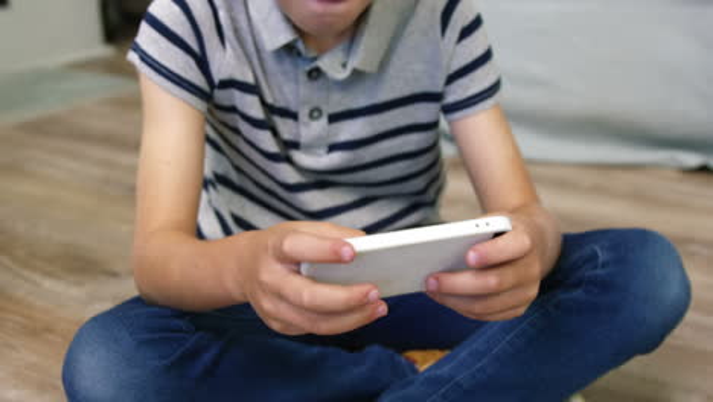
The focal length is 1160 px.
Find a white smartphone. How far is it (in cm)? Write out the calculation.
Position in the image: (409, 255)
Endpoints: (303, 274), (511, 227)
Span in the image = sqrt((511 - 303)**2 + (274 - 227)**2) = 213 px
Physical span ~ 13.9 cm
Depth = focal length * physical span / span in the image = 1160 * 13.9 / 213 = 75.7 cm
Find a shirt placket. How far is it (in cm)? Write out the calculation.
Position in the image: (314, 110)
Endpoints: (313, 64), (314, 153)
Span in the image = sqrt((314 - 313)**2 + (153 - 64)**2) = 89 px
Physical span ~ 7.4 cm
Depth = focal length * physical span / span in the image = 1160 * 7.4 / 89 = 96.4 cm
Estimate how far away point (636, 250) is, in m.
0.944
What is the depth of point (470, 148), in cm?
102.2
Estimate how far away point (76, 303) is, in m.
1.310
